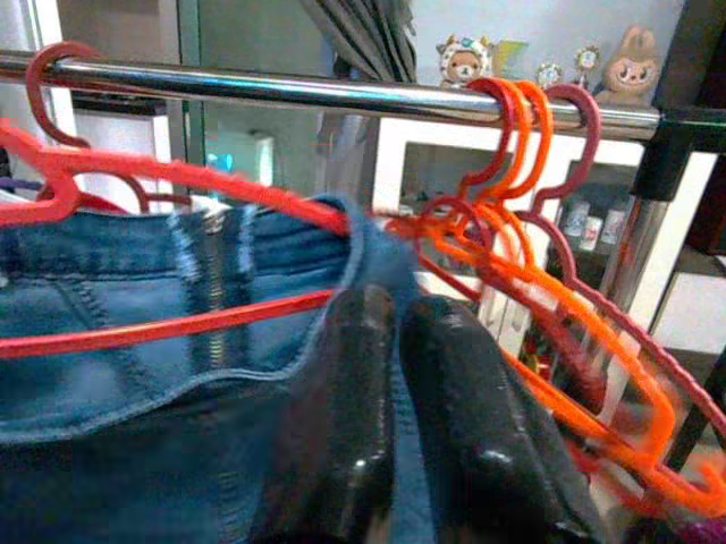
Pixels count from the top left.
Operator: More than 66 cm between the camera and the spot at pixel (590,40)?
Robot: Yep
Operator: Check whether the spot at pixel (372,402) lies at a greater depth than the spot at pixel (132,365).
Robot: Nope
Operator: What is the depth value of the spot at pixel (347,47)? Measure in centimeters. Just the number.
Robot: 115.7
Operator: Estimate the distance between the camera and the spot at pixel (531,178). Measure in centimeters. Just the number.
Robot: 26.5
